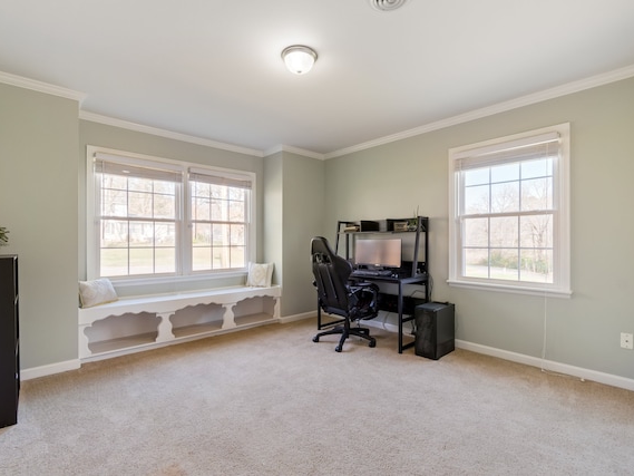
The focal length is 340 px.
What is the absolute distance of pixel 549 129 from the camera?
2.93 m

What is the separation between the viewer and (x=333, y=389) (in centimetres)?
262

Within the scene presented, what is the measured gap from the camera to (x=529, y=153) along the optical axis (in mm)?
3077

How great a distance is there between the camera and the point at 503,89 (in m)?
2.92

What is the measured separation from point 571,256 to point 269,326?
3371mm

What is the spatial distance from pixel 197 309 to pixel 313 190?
7.54 feet

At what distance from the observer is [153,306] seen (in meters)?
3.56

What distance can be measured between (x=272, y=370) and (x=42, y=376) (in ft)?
6.22

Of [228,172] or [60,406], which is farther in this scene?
[228,172]

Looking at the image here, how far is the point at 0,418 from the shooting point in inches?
81.8

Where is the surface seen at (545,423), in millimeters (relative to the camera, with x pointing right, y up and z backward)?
(1437, -1164, -2127)

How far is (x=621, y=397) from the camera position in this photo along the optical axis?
8.05 feet

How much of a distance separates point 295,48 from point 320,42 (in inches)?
6.7

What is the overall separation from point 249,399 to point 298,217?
278 centimetres

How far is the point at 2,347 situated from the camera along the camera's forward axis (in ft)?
6.90

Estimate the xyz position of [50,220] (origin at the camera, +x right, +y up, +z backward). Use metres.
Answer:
(-2.25, 0.15, -2.87)

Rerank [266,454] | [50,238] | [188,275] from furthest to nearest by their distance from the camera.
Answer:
[188,275], [50,238], [266,454]

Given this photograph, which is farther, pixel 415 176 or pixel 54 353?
pixel 415 176

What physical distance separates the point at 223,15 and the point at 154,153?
2431mm

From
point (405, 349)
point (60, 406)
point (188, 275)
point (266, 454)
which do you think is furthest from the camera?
point (188, 275)

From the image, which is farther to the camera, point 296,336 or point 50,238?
point 296,336

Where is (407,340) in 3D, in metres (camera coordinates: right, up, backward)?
(1.03, -1.17, -3.85)

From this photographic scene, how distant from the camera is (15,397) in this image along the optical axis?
2.14 metres
